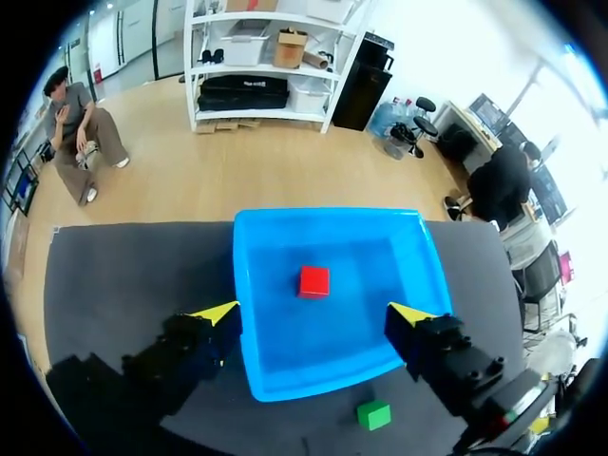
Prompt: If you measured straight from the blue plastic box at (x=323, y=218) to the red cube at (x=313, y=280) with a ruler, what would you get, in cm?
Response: About 6.5 cm.

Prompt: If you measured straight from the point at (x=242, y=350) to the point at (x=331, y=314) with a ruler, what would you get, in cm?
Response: About 12.1 cm.

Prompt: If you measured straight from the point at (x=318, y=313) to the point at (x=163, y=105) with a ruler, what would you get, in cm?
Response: About 240.5 cm.

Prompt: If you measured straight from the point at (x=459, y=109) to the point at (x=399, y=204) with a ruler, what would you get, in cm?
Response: About 158.0 cm.

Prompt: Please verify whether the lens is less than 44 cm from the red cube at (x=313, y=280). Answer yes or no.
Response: yes

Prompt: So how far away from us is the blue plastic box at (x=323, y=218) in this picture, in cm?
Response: Depth: 20.1 cm.

